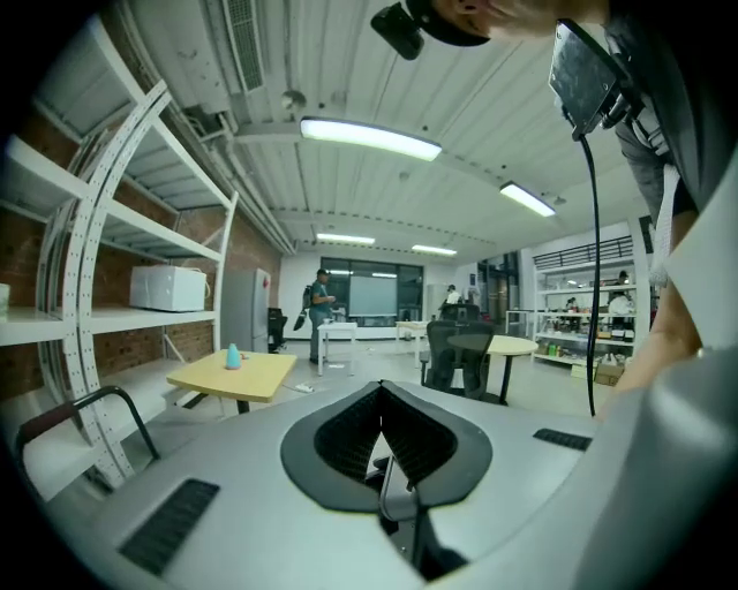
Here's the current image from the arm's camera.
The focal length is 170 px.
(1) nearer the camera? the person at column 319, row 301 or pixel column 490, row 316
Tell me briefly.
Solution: The person at column 319, row 301, by the look of it.
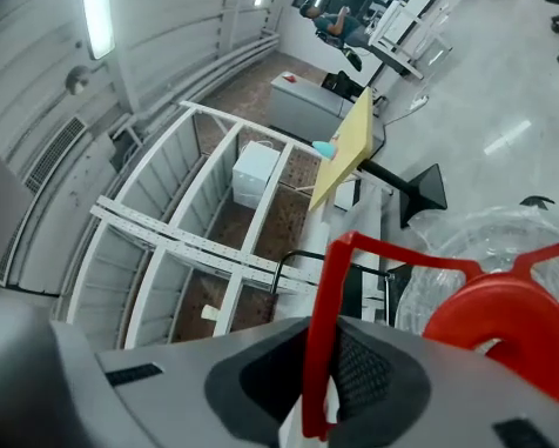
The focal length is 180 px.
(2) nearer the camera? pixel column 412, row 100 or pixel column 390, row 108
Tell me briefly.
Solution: Pixel column 412, row 100, by the look of it.
